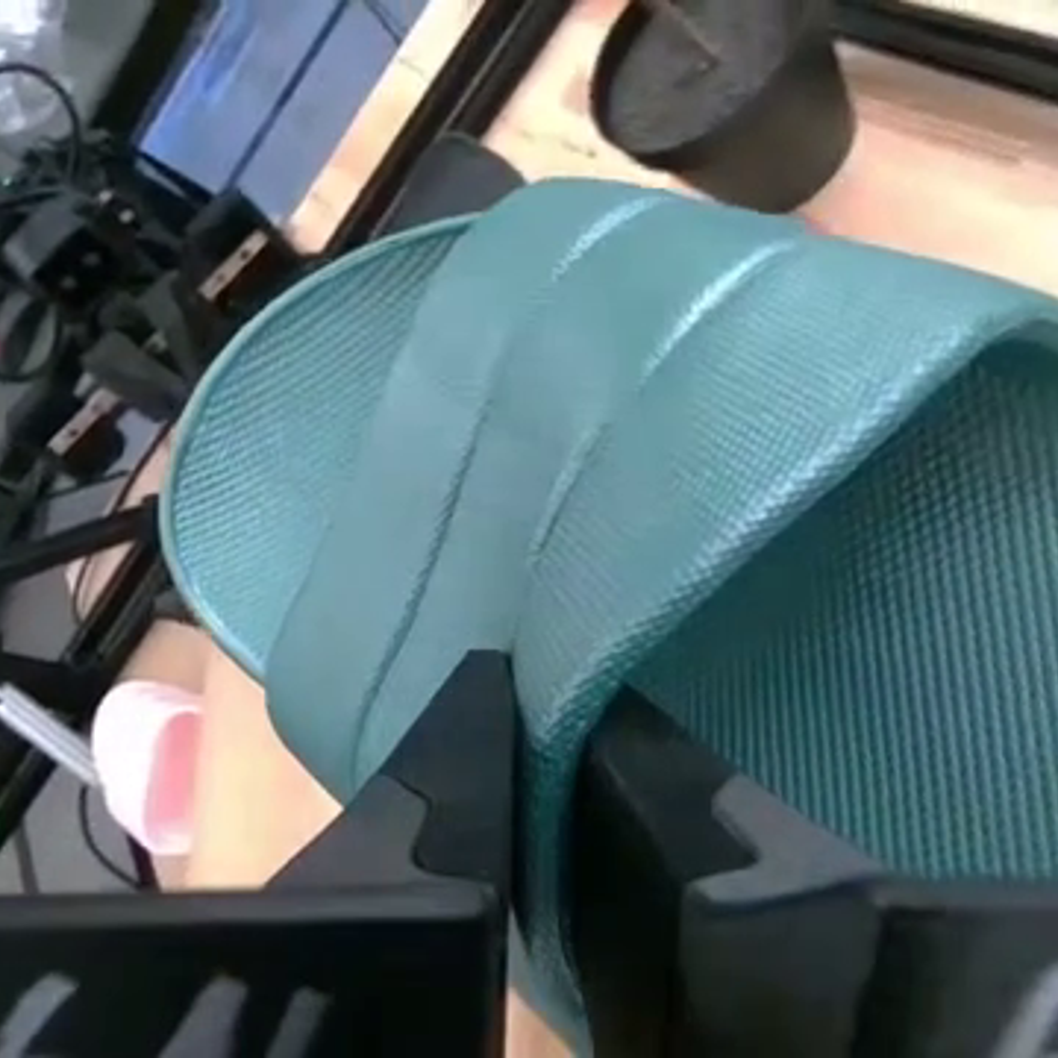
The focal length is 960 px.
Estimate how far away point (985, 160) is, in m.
0.444
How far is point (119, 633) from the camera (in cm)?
86.0
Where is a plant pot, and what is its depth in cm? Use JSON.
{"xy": [739, 121], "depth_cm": 43.8}
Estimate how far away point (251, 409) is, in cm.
15.1
